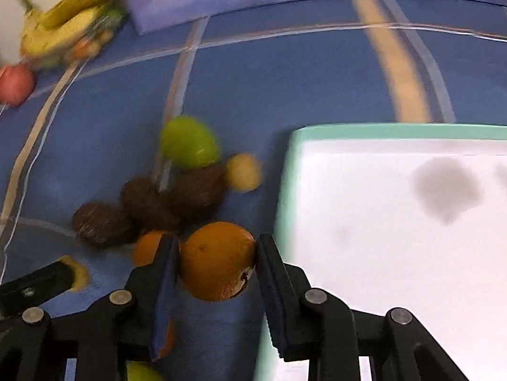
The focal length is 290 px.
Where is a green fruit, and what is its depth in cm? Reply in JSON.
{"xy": [189, 140], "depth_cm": 20.7}
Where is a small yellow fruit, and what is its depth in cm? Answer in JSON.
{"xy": [245, 171], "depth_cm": 19.2}
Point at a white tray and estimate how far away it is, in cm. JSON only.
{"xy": [428, 249], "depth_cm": 13.9}
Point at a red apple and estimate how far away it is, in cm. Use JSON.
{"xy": [13, 83], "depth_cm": 39.6}
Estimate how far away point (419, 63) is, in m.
0.195
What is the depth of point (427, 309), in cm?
12.3
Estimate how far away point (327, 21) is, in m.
0.261
